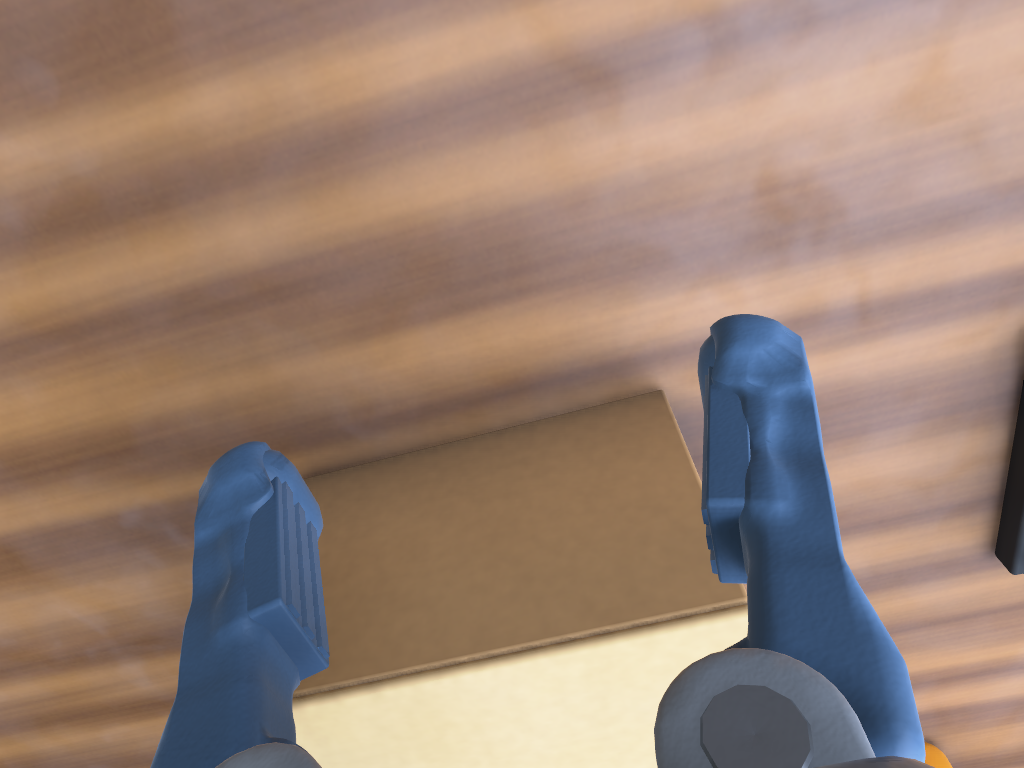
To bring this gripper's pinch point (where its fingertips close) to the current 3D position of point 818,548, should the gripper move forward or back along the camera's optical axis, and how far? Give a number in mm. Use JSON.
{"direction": "back", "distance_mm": 48}

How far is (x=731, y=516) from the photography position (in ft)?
0.274

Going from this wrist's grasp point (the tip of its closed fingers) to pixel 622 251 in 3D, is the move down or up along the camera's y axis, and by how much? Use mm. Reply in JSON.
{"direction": "up", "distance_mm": 53}

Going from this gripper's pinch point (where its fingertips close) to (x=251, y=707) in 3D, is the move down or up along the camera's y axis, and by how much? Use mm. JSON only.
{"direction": "down", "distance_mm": 31}

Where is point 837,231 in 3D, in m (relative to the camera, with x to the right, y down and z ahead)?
(0.109, -0.051, 0.225)

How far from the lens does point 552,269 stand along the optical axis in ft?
0.750

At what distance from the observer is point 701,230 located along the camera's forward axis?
8.78 inches

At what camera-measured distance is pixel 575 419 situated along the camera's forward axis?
25.6cm

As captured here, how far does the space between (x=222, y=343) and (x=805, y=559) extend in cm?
21.7

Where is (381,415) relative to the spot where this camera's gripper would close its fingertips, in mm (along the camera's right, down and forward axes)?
(-48, 4, 136)

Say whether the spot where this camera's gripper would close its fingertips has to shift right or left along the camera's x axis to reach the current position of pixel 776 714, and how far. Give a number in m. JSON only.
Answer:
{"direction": "right", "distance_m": 0.026}

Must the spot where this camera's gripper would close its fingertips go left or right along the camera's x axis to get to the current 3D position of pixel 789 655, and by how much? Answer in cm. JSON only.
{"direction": "right", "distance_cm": 3.0}

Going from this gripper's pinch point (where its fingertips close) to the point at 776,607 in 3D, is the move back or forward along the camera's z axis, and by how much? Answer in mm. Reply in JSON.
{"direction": "back", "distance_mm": 53}

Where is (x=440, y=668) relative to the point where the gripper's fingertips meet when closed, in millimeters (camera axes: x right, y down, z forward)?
(-17, 70, 59)

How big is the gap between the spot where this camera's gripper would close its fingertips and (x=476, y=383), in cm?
13.1

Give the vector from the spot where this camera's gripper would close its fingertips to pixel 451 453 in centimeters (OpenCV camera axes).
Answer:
(-2.1, 1.9, 13.7)

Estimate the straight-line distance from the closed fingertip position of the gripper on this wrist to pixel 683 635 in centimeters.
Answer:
9.0

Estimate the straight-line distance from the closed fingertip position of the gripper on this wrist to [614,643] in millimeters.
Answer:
84

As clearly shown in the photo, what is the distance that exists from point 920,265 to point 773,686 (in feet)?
0.718

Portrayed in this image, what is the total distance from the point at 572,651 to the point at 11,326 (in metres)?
0.218
